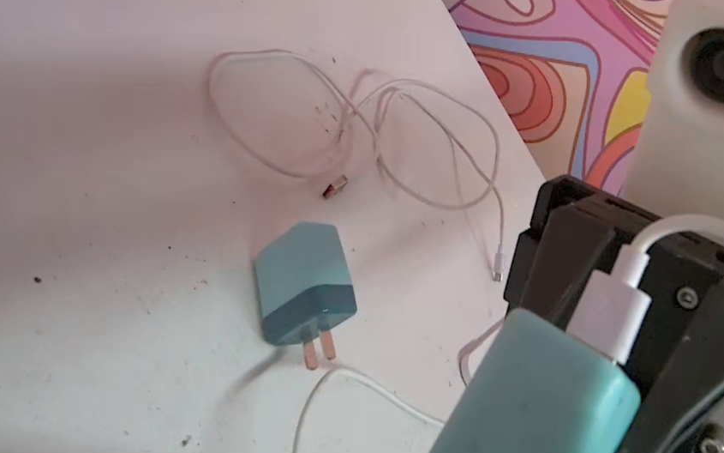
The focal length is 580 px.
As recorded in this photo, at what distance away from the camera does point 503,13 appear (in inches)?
27.28

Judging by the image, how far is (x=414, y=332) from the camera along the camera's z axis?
371 millimetres

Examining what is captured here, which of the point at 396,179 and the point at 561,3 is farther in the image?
the point at 561,3

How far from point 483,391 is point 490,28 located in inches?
26.26

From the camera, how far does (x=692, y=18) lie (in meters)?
0.135

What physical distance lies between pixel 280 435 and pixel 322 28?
286 millimetres

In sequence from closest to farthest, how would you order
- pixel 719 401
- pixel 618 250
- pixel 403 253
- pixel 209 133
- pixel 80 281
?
pixel 719 401 → pixel 618 250 → pixel 80 281 → pixel 209 133 → pixel 403 253

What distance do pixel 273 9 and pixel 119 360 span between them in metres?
0.256

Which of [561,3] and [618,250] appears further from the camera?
[561,3]

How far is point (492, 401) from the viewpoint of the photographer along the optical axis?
0.115 metres

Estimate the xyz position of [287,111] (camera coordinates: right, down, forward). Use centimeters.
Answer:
(-4.3, -6.9, 38.1)

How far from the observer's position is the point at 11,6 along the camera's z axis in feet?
0.940

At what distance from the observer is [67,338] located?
242mm

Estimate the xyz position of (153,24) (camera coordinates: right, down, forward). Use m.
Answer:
(-0.107, -0.103, 0.336)

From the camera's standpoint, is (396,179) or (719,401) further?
(396,179)

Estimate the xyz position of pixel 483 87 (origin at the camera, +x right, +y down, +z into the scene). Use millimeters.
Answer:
(141, -149, 633)

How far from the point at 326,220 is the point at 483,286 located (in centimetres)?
15.6

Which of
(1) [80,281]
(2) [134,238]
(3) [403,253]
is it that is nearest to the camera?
(1) [80,281]

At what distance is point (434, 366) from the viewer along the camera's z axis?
0.372m

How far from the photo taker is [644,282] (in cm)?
16.4

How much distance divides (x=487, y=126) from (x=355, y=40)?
0.184m

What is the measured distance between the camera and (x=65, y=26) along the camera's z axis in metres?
0.300

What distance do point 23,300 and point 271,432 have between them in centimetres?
10.8
